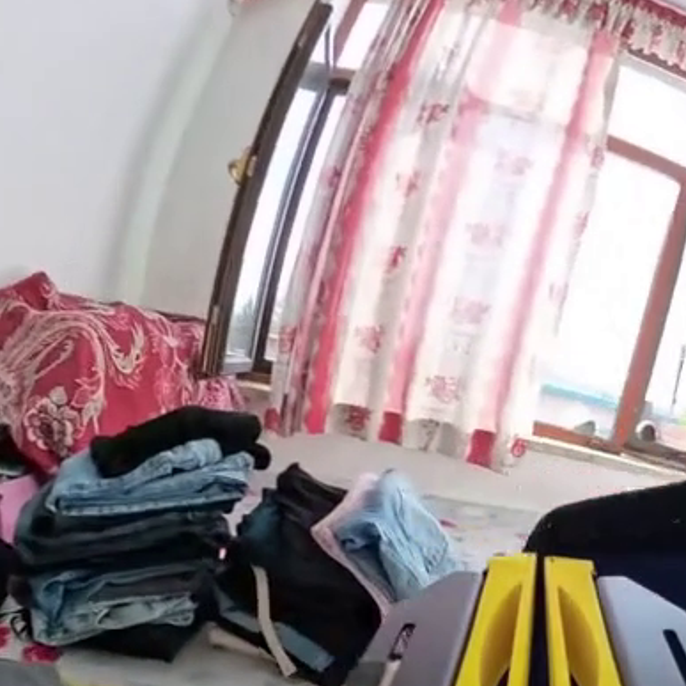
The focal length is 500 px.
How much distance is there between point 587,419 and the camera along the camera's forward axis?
2301mm

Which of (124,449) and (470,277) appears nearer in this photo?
(124,449)

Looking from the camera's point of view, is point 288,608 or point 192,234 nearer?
point 288,608

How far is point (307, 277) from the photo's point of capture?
225.2 centimetres

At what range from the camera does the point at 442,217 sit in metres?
2.231

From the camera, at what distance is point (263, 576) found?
81.0 cm

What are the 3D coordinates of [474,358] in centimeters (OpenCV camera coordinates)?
(54.7, 5.7, 212.1)

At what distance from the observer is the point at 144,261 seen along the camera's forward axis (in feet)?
8.262

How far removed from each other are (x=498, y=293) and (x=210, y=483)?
1.624 meters

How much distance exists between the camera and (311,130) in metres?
2.551

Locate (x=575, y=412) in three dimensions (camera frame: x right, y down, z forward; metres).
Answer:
(1.138, 0.301, 2.313)

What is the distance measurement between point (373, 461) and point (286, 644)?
1389mm

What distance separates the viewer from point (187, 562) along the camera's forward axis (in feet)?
2.762

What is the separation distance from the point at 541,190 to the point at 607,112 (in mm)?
536

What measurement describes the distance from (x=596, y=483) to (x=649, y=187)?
5.291 ft

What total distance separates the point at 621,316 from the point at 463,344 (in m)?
0.879

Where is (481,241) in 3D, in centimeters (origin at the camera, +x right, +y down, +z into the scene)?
(56.3, -45.6, 219.5)

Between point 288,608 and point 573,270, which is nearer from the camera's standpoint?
point 288,608

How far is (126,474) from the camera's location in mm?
831

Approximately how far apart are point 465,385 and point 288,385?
0.743m

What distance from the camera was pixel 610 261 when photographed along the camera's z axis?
92.00 inches
